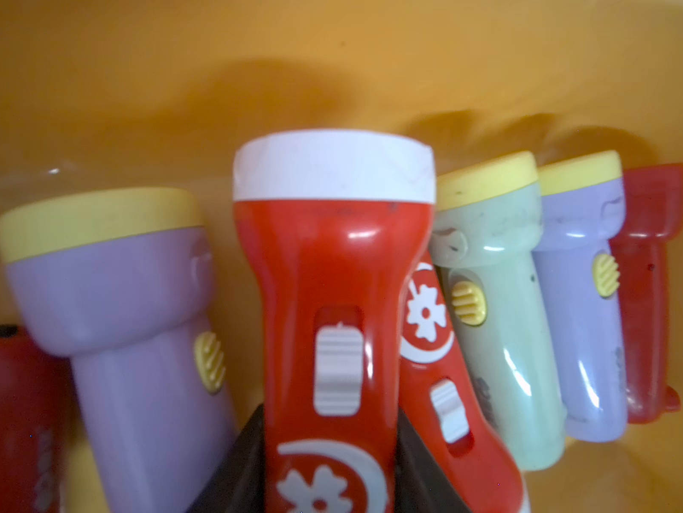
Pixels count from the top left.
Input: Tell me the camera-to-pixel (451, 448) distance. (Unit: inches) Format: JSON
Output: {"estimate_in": 3.8}
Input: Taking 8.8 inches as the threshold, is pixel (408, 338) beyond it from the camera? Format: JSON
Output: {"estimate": false}
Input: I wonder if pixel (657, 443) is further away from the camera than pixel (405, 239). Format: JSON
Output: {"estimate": true}
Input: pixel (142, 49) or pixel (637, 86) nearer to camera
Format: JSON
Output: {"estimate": "pixel (142, 49)"}
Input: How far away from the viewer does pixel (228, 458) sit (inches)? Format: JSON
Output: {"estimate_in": 2.7}
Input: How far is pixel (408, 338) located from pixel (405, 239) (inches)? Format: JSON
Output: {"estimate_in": 1.7}
